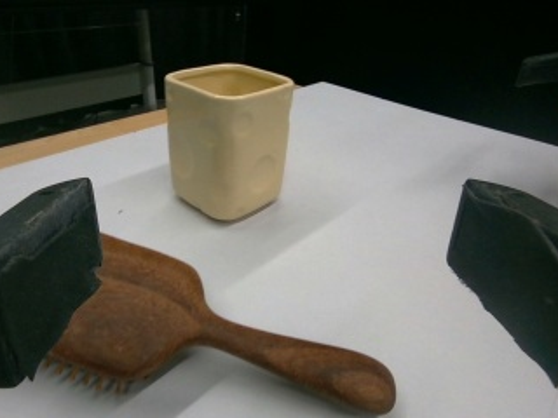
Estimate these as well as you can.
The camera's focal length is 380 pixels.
(1) Can I get the width of the cup in centimeters?
Solution: roughly 9.6 cm
(2) What's the end-to-end length of the cup in centimeters?
Solution: Roughly 13.9 cm.
(3) Is the cup nearer to the camera than the handle at (337,371), or the other way round?
Solution: That would be the handle.
